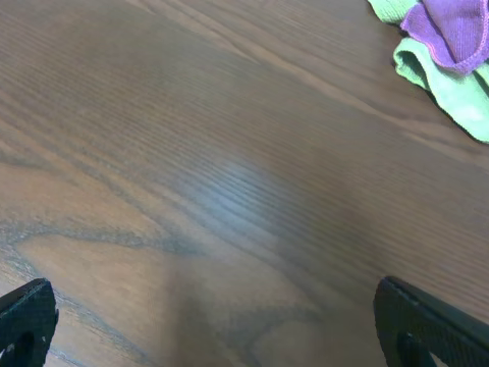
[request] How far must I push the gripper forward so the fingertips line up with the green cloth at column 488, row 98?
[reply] About 25.2 centimeters.
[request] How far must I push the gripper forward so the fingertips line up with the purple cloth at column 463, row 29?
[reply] About 25.3 centimeters.
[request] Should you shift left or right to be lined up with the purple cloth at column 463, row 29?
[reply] Right.
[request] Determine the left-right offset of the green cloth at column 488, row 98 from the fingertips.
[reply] 26.8 centimeters right.
